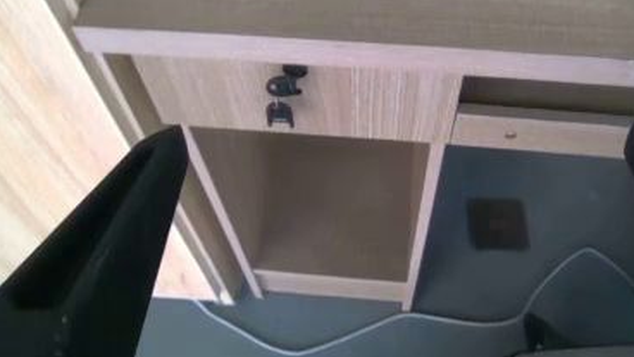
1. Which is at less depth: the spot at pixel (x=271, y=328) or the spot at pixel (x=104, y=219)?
The spot at pixel (x=104, y=219).
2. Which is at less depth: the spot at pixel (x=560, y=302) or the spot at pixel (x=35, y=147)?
The spot at pixel (x=35, y=147).
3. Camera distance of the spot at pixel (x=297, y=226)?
988 mm.
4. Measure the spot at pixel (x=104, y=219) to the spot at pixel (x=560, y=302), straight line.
1050 mm.
